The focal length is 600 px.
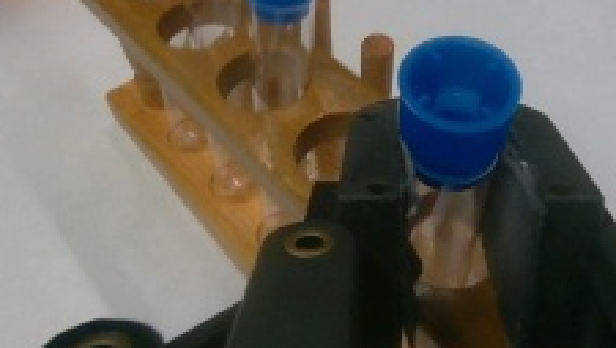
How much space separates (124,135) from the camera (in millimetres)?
258

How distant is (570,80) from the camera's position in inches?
10.03

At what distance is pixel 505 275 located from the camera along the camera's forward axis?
0.08 meters

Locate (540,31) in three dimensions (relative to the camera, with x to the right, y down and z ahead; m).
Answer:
(0.115, -0.070, 0.278)

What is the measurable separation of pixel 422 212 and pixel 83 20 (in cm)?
27.2

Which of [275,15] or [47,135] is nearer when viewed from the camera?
[275,15]

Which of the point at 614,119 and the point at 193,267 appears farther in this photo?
the point at 614,119

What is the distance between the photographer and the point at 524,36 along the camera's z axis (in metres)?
0.28

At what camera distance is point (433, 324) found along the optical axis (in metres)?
0.09

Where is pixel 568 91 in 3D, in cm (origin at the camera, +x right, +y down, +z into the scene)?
(11.6, -3.6, 25.1)

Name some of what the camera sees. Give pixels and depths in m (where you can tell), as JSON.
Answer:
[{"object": "blue-capped test tube", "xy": [450, 190], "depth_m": 0.082}, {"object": "wooden tube rack", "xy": [220, 152]}, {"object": "blue cap", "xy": [458, 113]}]

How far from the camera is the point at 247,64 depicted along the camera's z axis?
15.4 cm

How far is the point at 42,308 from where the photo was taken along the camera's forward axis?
212mm

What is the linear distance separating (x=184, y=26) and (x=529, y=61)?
168mm

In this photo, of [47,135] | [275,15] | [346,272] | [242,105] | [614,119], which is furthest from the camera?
[47,135]

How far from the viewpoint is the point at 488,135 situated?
0.235ft

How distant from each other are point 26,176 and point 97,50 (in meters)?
0.08

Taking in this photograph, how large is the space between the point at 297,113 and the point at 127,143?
0.14m
